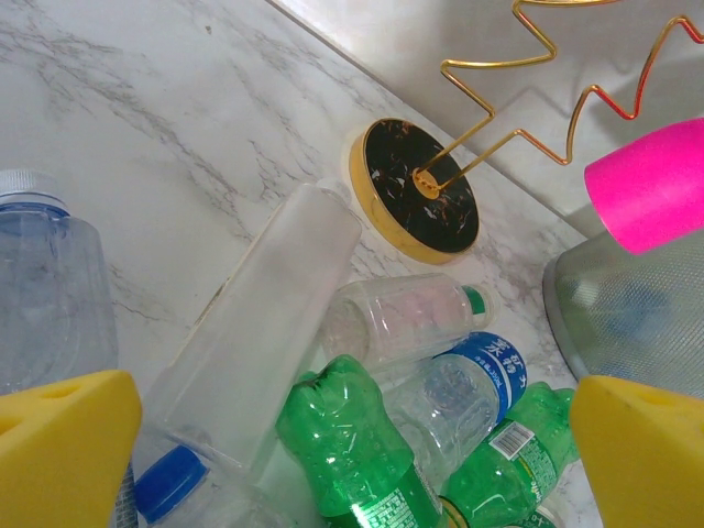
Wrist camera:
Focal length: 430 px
Report the point-to-point distance between the point at (228, 510) and the point at (386, 342).
A: 13 cm
B: 25 cm
A
What's nearer the camera in this picture, the point at (415, 403) or the point at (40, 235)?
A: the point at (415, 403)
B: the point at (40, 235)
B
Given 20 cm, is the point at (386, 342) nearer the camera than that?
A: Yes
B: No
B
